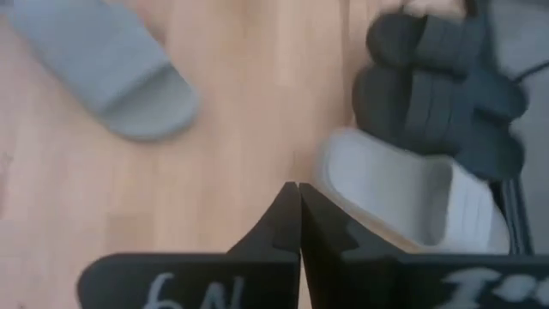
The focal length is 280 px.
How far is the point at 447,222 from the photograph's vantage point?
0.268m

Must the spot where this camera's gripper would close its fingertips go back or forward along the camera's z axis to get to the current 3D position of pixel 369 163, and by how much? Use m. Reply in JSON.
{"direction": "forward", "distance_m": 0.186}

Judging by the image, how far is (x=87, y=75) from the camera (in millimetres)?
261

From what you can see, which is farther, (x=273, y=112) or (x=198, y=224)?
(x=273, y=112)

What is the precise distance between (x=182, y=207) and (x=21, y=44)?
0.807 feet

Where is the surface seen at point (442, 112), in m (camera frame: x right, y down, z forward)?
(0.182, -0.045, 0.299)

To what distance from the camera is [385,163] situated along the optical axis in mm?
301

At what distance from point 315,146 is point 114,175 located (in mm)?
235

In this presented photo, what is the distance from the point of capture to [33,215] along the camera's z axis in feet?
0.900

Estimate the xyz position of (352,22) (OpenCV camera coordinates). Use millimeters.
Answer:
(115, -193, 404)

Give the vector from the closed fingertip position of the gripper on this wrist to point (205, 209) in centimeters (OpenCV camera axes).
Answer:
(-8.8, 4.3, 20.6)

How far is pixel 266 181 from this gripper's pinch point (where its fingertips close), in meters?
0.229

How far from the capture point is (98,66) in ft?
0.855

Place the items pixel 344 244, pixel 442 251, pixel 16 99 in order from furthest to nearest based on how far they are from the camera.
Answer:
pixel 16 99
pixel 442 251
pixel 344 244

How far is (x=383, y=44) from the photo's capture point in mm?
324

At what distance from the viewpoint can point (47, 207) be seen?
27.8cm

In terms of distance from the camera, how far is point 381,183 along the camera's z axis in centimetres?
29.7

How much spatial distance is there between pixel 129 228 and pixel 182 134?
4.57 inches

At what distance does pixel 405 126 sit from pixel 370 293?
0.983 feet

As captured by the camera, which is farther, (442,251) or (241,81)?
(241,81)

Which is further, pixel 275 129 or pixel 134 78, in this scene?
pixel 275 129

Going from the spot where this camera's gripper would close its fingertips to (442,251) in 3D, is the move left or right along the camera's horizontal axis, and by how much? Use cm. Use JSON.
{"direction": "right", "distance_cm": 14.9}

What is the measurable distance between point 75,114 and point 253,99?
197mm

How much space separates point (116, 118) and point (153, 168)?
65 mm

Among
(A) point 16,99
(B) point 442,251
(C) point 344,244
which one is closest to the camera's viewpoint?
(C) point 344,244

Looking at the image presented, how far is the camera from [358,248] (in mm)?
61

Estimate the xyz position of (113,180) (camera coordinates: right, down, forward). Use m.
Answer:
(-0.172, 0.028, 0.297)
